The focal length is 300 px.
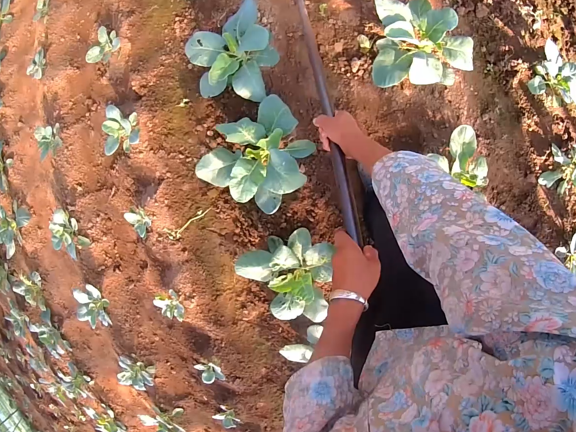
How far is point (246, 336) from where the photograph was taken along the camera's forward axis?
139.5cm

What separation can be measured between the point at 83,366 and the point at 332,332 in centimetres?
224.8

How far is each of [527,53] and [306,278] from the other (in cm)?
130.8

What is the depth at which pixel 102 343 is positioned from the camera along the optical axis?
1651 mm

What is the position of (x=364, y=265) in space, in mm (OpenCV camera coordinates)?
(105, 69, 408)

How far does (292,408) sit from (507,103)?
51.35 inches

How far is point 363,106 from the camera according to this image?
3.549 ft

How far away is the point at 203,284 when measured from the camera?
132.9 centimetres

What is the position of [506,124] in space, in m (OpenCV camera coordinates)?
(0.907, -0.383, 0.983)

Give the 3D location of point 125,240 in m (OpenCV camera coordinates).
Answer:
(-0.849, 0.126, 1.419)

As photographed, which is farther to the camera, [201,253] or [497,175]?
[201,253]

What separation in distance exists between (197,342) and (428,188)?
1.431 metres

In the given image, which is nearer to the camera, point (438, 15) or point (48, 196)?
point (438, 15)

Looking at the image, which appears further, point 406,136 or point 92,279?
point 92,279

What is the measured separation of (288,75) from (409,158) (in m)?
0.832

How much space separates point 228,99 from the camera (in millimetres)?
1129

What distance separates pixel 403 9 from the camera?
0.794m

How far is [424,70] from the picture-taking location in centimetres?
80.1

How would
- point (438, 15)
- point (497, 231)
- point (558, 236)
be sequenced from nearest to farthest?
point (497, 231) < point (438, 15) < point (558, 236)

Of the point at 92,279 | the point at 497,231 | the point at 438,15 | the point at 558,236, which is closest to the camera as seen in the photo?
the point at 497,231

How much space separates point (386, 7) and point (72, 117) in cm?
157.8

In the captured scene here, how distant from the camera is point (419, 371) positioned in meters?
0.238

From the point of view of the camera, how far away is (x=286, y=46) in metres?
1.034
